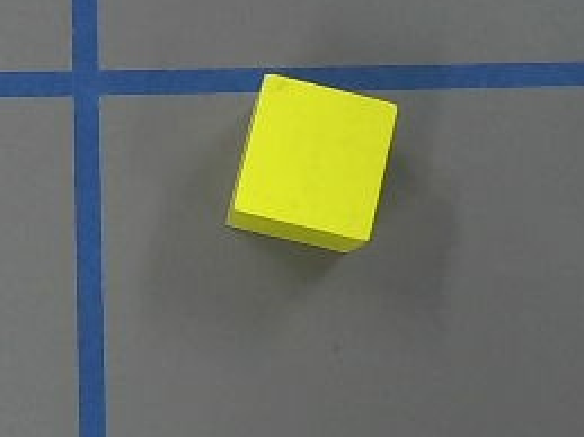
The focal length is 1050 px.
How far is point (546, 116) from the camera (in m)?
0.424
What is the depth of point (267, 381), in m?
0.408
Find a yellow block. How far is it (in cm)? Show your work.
Position in the image: (316, 145)
Edges: (246, 149), (382, 181)
Span in pixels = sqrt((382 - 246)**2 + (181 - 149)**2) = 140 px
Actual span ~ 4.9 cm
Distance = focal length * actual span / span in pixels = 1050 * 4.9 / 140 = 36.8 cm
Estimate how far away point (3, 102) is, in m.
0.410
